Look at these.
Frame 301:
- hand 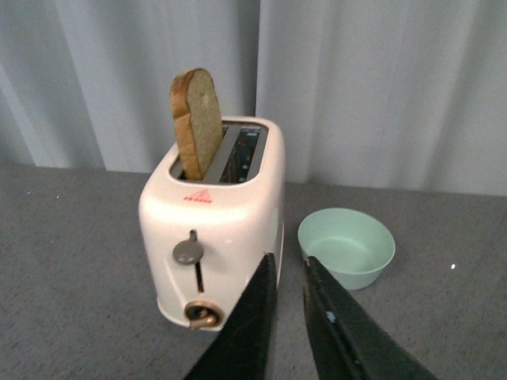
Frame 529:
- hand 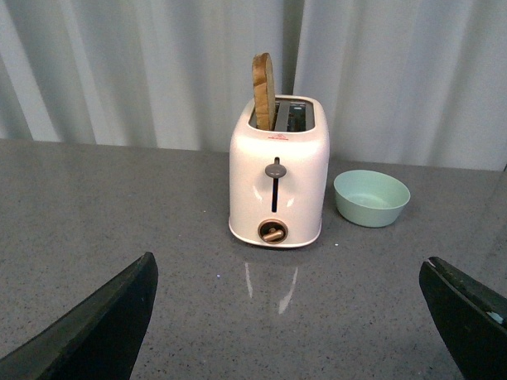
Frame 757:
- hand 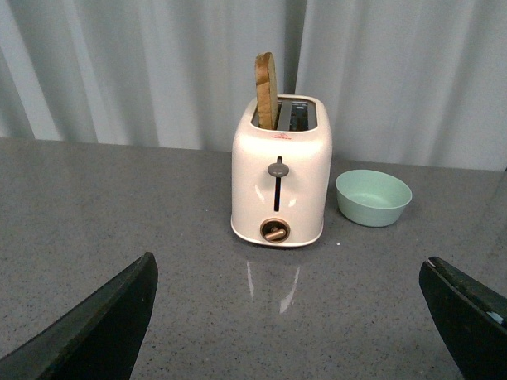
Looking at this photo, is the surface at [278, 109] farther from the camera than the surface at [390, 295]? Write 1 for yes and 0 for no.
1

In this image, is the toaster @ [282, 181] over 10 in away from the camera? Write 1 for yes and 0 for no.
1

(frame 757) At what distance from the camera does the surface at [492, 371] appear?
2.9 in

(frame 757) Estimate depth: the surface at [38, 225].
19.9 in

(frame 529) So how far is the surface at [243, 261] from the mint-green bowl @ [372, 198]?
10.8 in

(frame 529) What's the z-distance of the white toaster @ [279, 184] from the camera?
15.5 in

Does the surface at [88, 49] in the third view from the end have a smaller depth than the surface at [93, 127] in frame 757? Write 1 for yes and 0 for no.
1

